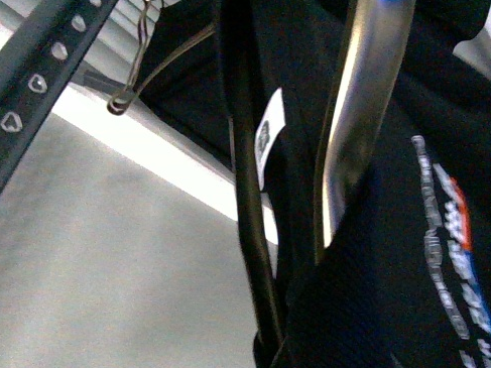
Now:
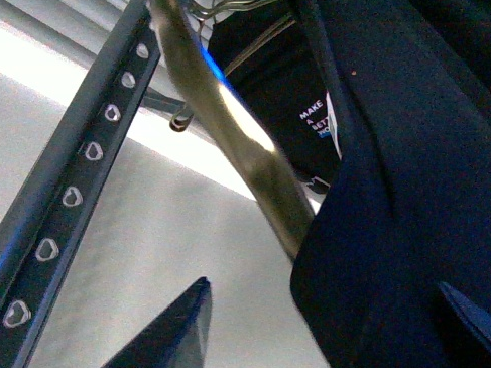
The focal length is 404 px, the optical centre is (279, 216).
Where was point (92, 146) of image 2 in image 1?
[8, 116]
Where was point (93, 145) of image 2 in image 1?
[10, 115]
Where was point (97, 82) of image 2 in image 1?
[20, 47]
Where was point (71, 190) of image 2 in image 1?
out of view
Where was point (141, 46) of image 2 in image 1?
[76, 17]
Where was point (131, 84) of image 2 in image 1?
[61, 55]
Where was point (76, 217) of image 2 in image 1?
out of view
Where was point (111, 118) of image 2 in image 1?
[34, 88]
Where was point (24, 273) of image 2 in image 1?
out of view
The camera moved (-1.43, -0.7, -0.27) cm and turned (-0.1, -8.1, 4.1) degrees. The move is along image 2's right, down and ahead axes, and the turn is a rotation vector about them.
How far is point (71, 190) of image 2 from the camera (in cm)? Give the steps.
In image 1: out of view, so can't triangulate
Depth by eye ≈ 38.9 cm
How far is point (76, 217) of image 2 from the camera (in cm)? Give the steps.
In image 1: out of view, so can't triangulate
Depth by eye ≈ 38.0 cm
